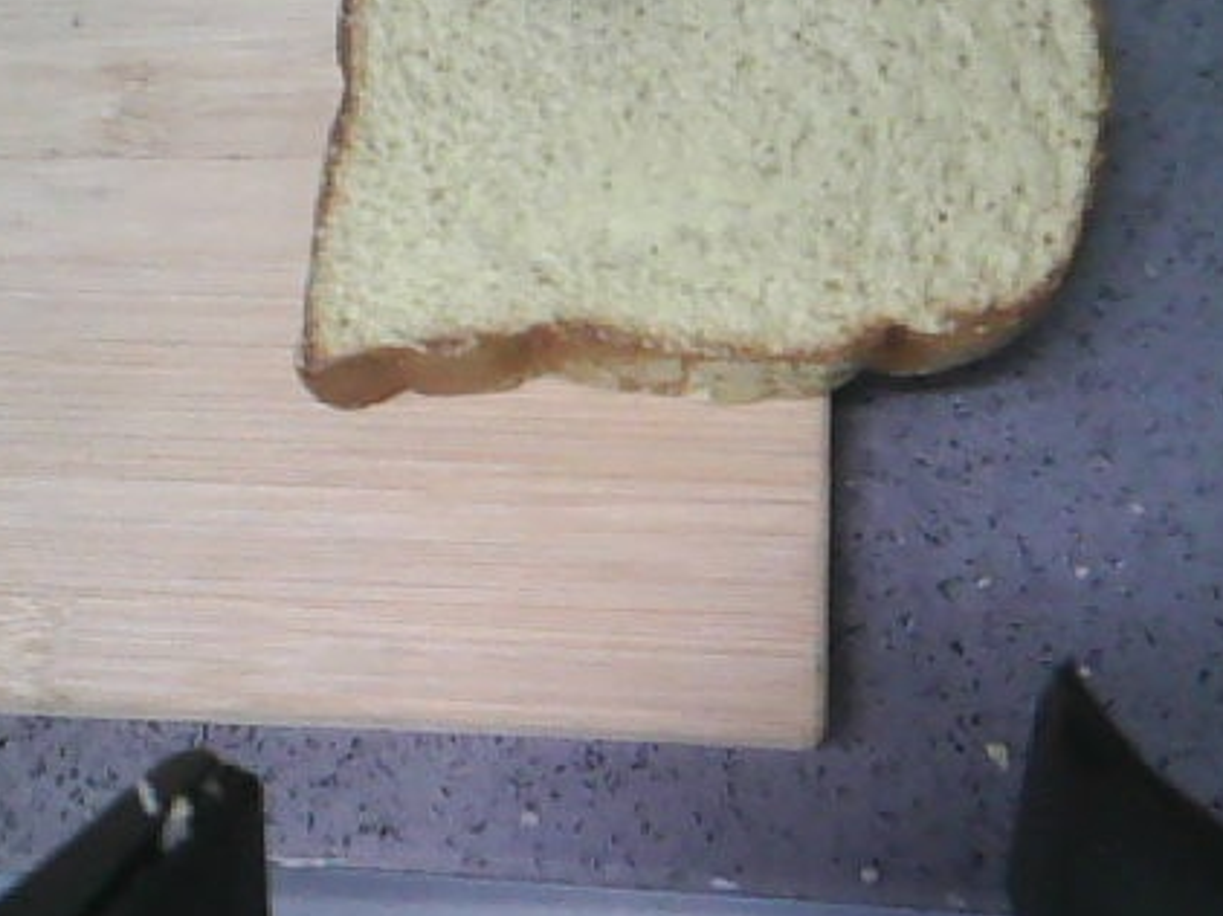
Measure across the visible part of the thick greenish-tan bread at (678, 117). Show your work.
Actual span ~ 13.9 cm
Opposite edges: (333, 123), (1101, 111)
Apparent span = sqrt((1101 - 333)**2 + (123 - 111)**2) = 768 px
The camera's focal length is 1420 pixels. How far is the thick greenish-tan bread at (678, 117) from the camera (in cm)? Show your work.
Distance = focal length * actual span / apparent span = 1420 * 13.9 / 768 = 25.7 cm
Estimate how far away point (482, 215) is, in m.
0.258
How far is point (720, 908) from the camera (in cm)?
24.7
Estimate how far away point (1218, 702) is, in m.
0.249
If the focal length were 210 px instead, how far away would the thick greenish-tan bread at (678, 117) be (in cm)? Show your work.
Distance = focal length * actual span / apparent span = 210 * 13.9 / 768 = 3.8 cm
